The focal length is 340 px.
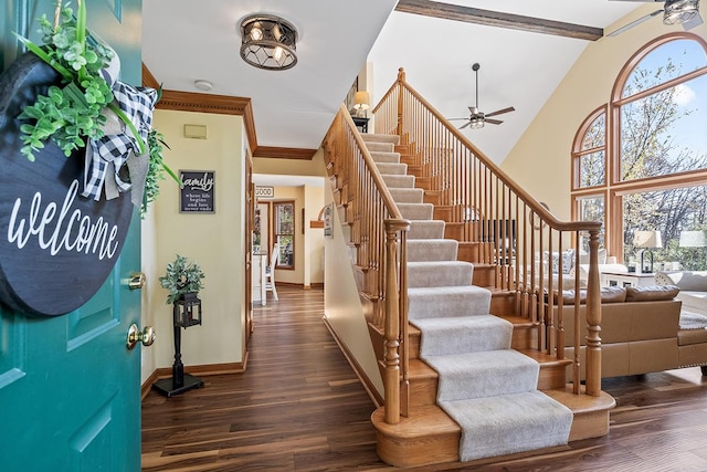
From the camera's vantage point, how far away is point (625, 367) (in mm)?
2764

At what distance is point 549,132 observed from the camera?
7.66 m

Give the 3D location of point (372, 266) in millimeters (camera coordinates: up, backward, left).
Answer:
(-244, -2654, -152)

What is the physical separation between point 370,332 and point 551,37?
7504 millimetres

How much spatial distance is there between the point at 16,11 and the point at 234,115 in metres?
2.68

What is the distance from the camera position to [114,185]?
2.49 feet

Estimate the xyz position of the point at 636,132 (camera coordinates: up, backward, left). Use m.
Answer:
(1.87, -6.05, -5.10)

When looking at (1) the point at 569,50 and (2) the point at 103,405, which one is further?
(1) the point at 569,50

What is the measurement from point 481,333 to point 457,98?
651 centimetres

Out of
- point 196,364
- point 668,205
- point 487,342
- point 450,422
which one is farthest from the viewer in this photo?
point 668,205

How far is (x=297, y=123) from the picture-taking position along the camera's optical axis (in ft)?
12.0

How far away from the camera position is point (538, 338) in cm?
252

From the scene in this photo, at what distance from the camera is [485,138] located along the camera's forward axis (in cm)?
838

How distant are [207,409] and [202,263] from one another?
1.21m

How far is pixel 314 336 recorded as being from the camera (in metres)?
4.17

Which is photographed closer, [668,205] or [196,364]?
[196,364]

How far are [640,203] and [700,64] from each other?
223 cm

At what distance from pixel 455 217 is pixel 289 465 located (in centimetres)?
281

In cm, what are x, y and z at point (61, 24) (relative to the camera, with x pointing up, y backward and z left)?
(38, -61, 53)

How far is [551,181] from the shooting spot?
7.56 m

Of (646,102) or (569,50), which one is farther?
(569,50)

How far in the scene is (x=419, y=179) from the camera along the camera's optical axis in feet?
14.1

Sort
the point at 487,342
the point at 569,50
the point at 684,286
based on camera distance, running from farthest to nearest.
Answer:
the point at 569,50 > the point at 684,286 > the point at 487,342
